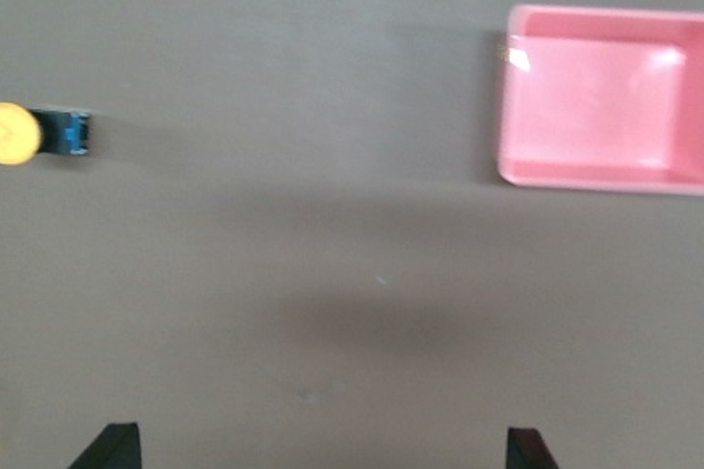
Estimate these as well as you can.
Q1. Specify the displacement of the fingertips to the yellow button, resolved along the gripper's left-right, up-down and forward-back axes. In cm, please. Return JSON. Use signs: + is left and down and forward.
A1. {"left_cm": 21.3, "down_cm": -8.8, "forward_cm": 23.4}

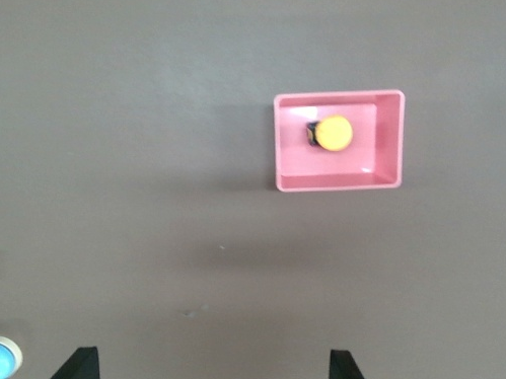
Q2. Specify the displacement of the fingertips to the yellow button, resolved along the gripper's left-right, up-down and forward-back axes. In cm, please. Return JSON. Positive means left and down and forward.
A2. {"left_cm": -11.5, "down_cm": -12.2, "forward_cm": 28.9}

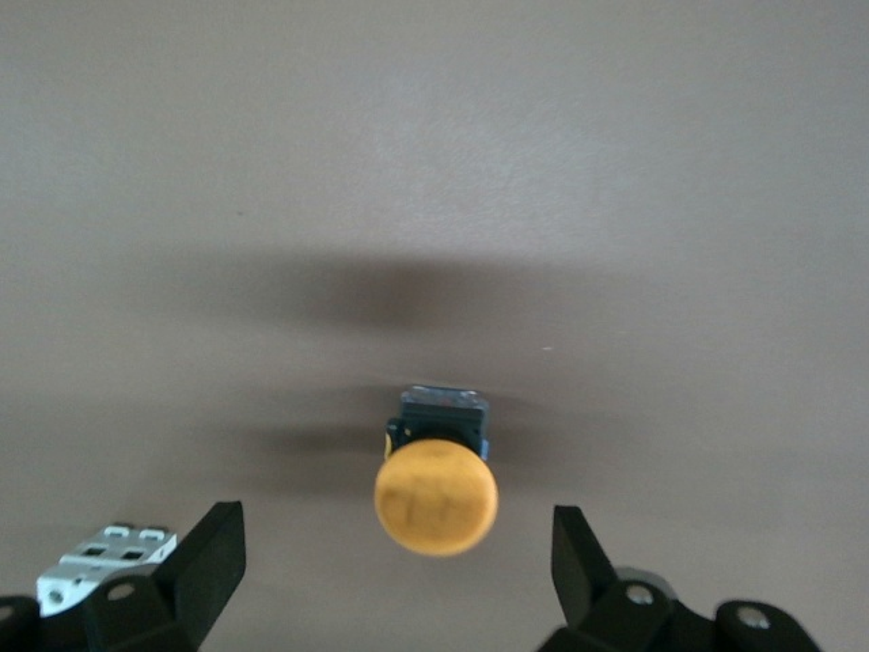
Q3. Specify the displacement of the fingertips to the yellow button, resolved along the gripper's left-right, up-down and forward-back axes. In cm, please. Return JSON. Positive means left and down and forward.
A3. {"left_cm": -1.0, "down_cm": -1.0, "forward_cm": -0.1}

